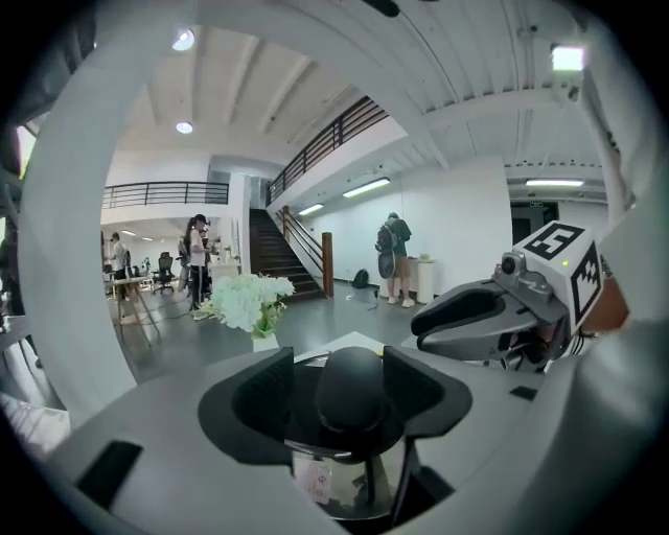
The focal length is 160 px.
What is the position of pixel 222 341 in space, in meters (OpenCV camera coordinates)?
(-1.296, 0.805, 1.463)

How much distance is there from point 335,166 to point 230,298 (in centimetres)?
305.7

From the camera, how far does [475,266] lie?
2129mm

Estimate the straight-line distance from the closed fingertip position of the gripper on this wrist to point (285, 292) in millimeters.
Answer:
244

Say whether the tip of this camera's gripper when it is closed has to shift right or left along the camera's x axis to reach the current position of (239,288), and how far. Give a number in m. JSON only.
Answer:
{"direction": "left", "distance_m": 0.182}

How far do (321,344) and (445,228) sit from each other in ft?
9.012

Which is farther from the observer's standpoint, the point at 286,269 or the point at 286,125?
the point at 286,125

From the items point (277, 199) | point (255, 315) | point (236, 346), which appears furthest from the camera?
point (277, 199)

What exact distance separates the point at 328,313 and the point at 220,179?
7.211 meters

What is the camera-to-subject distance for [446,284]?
2.508m

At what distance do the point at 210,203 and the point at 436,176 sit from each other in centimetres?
690.0

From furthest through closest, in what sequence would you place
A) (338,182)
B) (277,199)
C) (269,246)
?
1. (277,199)
2. (269,246)
3. (338,182)

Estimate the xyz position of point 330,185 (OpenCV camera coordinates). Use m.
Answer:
(-0.138, -1.880, 3.255)

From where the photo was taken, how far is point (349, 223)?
421.2cm

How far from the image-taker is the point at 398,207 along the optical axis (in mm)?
3106

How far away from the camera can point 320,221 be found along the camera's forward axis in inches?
204.43

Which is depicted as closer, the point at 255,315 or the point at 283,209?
the point at 255,315

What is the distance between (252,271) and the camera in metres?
2.168

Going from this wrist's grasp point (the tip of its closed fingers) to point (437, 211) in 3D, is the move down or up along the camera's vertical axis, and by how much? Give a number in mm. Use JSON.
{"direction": "up", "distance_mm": 1131}

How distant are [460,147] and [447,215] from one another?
119.4cm

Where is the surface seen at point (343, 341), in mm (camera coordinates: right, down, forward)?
(29, 329, 690)

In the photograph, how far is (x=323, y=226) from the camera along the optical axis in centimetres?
507.5

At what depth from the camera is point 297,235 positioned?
435.6 centimetres

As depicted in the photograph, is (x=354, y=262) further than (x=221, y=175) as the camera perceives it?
No

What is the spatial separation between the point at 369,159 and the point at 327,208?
2.794 meters

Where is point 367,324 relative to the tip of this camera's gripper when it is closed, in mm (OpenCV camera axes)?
(378, 641, 1819)

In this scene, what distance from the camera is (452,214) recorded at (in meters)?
2.336
